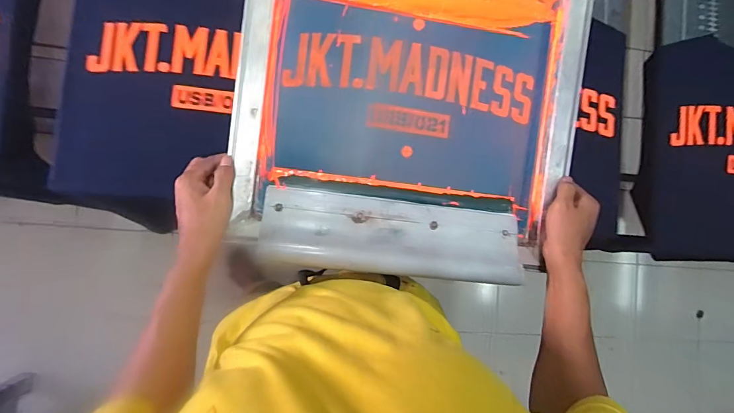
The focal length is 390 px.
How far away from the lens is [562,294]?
49.8cm

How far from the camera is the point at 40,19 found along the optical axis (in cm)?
58.0

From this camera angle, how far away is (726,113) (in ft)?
2.303

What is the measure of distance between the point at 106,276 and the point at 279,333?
1319mm

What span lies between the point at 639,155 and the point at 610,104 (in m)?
0.139

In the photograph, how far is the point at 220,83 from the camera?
0.582m

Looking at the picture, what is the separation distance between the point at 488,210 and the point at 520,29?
261 millimetres

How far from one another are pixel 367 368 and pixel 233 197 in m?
0.282

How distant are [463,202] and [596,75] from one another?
1.211 feet

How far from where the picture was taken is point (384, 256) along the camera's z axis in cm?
50.9

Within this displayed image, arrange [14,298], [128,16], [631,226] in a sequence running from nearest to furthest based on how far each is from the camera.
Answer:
[128,16]
[631,226]
[14,298]

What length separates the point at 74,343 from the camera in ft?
4.339

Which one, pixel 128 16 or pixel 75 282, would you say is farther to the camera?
pixel 75 282

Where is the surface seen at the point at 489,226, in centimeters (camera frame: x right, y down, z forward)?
(17.1, 2.7, 54.1)

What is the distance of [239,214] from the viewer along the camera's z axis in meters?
0.494

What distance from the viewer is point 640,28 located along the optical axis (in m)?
0.749

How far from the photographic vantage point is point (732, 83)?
69.1 cm

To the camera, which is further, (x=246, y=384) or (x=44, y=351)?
(x=44, y=351)

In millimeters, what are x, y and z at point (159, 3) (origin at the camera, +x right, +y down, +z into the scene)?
(-307, -300, 575)

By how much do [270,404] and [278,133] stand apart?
35.1 centimetres

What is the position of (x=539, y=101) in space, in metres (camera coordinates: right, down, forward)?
(0.253, -0.154, 0.571)

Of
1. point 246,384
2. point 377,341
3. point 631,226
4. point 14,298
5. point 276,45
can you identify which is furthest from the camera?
point 14,298

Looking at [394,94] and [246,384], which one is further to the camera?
[394,94]
